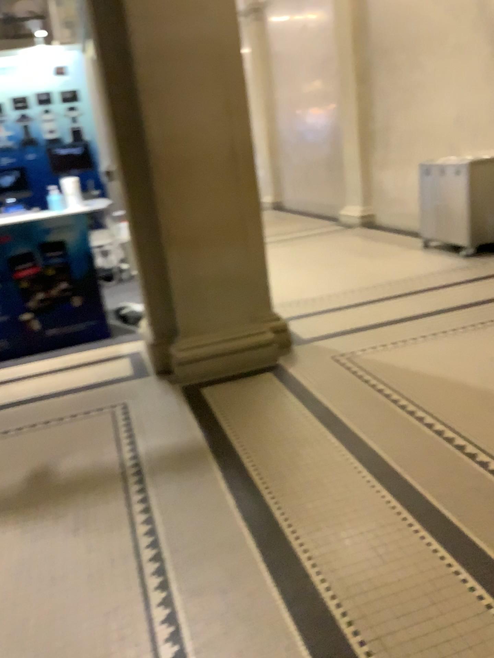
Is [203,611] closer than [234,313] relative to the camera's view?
Yes

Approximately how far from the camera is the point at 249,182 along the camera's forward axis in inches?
145

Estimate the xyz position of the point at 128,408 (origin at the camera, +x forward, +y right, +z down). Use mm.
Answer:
(3420, -720, 535)

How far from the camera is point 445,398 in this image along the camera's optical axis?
309 centimetres

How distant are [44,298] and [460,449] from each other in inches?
136

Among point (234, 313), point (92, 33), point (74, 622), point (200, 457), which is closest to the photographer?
point (74, 622)

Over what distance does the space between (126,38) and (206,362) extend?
2018mm

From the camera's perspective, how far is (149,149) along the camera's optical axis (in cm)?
337

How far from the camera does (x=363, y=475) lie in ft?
8.07

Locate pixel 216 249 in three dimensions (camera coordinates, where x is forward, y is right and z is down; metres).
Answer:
(3.66, -0.20, -0.48)

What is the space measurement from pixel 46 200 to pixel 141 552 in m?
3.42

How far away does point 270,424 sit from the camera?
3.02 meters

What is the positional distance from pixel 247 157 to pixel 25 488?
2381mm

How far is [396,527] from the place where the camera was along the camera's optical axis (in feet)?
6.93

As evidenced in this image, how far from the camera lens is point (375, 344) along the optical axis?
3963 millimetres

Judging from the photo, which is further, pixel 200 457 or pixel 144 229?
pixel 144 229

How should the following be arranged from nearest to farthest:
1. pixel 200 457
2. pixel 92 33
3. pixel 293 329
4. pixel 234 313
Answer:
1. pixel 200 457
2. pixel 92 33
3. pixel 234 313
4. pixel 293 329

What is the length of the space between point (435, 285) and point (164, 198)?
250 cm

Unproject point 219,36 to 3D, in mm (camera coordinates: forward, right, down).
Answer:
(3369, -164, -1732)

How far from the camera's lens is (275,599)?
6.10 ft

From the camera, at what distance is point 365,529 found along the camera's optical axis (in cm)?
212

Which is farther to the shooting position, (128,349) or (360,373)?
(128,349)

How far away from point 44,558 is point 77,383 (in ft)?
6.11
